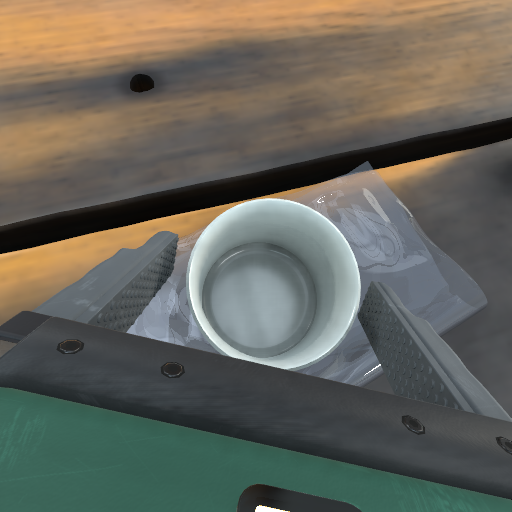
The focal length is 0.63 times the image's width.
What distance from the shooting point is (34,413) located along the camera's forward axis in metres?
0.049

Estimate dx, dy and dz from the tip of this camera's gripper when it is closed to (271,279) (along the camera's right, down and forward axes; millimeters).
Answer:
(3, 5, 43)

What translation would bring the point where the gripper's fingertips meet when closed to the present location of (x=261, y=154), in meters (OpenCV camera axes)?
(-0.004, -0.092, 0.074)

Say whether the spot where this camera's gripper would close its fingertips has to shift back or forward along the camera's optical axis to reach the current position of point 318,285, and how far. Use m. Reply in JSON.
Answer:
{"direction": "forward", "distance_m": 0.032}

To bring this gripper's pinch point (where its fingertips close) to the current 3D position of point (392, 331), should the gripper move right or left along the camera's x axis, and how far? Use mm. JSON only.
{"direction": "right", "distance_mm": 52}

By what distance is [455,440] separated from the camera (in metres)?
0.066

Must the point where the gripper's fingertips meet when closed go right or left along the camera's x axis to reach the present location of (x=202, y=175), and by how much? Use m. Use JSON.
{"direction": "left", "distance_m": 0.049}

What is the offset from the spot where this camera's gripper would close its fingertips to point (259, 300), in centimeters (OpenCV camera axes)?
(-0.6, 1.9, 3.9)

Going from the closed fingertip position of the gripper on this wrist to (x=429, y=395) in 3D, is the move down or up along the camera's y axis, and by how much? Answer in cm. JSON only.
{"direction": "down", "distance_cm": 3.5}

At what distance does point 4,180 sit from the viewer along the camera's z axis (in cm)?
23.5

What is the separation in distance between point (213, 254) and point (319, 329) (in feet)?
0.253

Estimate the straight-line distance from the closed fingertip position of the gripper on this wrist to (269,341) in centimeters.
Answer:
5.6

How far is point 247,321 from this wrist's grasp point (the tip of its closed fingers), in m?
0.049

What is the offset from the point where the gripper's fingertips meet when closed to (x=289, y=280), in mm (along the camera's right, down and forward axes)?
(15, 5, 44)

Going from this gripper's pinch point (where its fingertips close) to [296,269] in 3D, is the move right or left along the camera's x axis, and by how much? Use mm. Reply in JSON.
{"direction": "right", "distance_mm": 20}

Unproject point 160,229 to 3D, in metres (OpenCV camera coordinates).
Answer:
(-0.069, -0.019, 0.237)

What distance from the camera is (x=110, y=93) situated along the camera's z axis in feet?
0.853

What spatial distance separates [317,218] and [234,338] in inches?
3.94

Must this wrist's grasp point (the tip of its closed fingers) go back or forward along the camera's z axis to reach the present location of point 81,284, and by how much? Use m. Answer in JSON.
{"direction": "back", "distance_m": 0.077}

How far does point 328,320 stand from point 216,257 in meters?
0.082
